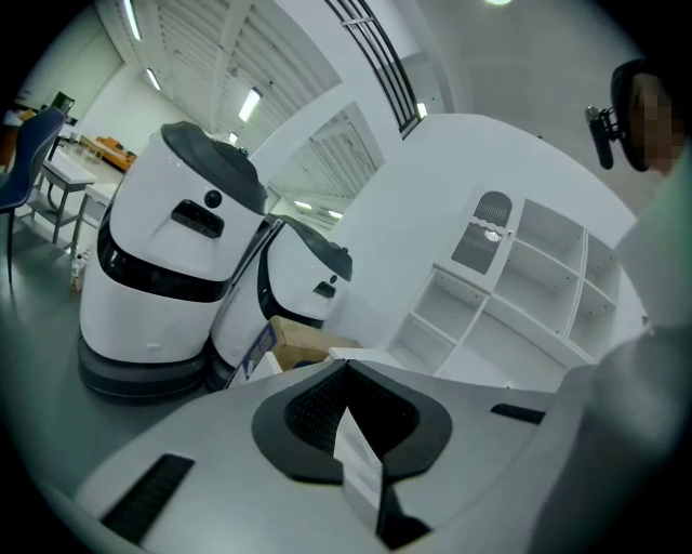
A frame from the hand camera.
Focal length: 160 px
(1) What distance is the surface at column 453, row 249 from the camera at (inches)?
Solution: 27 inches
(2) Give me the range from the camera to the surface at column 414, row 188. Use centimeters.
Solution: 126 centimeters
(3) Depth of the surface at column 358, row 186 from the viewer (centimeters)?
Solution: 274 centimeters
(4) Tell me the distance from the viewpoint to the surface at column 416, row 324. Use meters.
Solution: 0.87 meters
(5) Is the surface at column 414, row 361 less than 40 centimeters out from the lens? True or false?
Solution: false
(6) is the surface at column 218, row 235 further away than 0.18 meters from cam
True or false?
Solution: true
